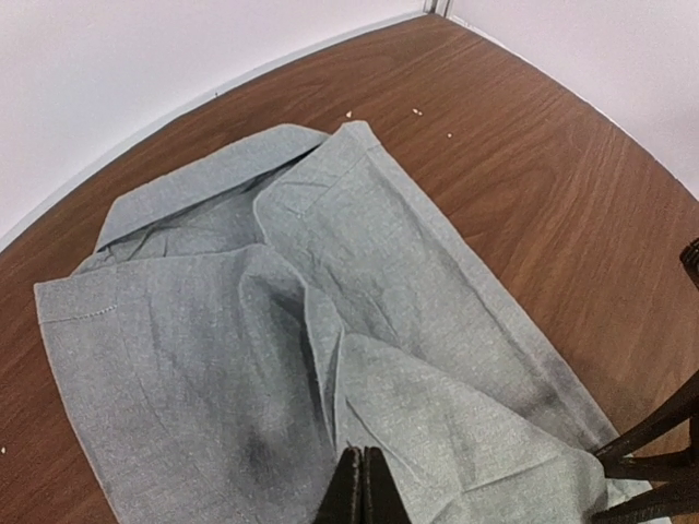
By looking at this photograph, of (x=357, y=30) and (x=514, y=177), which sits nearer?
(x=514, y=177)

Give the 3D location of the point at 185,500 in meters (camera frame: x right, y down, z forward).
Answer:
(-0.077, 0.101, 0.129)

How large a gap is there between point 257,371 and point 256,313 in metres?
0.027

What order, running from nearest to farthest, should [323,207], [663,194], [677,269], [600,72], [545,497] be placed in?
1. [545,497]
2. [323,207]
3. [677,269]
4. [663,194]
5. [600,72]

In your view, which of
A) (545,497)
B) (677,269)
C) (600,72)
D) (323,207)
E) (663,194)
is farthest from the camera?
(600,72)

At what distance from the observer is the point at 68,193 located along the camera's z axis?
8.60 inches

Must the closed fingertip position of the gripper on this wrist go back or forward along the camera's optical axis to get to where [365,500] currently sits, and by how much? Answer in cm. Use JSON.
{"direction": "back", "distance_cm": 2.5}

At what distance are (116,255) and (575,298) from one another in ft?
0.939

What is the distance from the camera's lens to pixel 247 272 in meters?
0.170

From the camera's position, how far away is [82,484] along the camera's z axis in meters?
0.134

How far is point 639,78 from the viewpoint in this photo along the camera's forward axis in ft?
0.994

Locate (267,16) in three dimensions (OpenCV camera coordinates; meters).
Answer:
(-0.086, -0.241, 0.281)

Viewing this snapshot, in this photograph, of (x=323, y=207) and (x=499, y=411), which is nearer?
(x=499, y=411)

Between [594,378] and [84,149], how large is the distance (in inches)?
16.14

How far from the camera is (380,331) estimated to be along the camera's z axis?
189mm

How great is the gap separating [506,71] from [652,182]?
0.202 meters

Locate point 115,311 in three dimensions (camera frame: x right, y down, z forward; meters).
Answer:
(-0.126, 0.020, 0.161)

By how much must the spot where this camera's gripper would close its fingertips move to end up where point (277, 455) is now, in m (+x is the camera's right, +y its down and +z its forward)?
(-0.037, 0.029, 0.056)

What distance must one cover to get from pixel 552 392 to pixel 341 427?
118mm

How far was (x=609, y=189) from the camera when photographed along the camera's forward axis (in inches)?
10.91

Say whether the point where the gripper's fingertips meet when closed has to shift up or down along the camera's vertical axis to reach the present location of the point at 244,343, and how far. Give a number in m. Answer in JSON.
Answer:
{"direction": "up", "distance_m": 0.020}

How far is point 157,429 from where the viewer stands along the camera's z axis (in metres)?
0.140

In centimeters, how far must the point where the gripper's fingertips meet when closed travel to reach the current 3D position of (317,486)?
6.9

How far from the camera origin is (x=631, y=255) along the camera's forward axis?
243 millimetres

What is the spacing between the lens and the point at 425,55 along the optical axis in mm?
339

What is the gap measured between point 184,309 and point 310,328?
0.067 metres

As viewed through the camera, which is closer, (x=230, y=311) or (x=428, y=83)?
(x=230, y=311)
